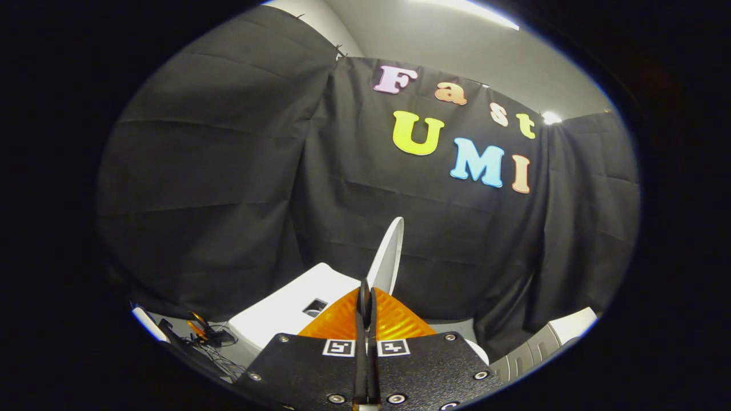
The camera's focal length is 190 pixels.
Distance from camera to the surface at x=517, y=141: does it exceed 50 cm?
a) Yes
b) No
a)
Estimate the camera's range to the surface at x=270, y=89.
a) 17.9 cm
b) 61.0 cm
c) 33.0 cm
b)
Distance between the surface at x=270, y=89 and the surface at x=368, y=246 please
a) 112.8 cm
b) 241.5 cm
c) 165.1 cm
d) 77.1 cm
a)
How far does the surface at x=269, y=220 sit from the surface at x=517, y=141?
a) 172.1 cm
b) 60.9 cm
c) 102.4 cm
d) 36.2 cm
a)
In terms of distance to the camera, which is greater: the surface at x=240, y=165 or the surface at x=518, y=224?
a) the surface at x=518, y=224
b) the surface at x=240, y=165
a)
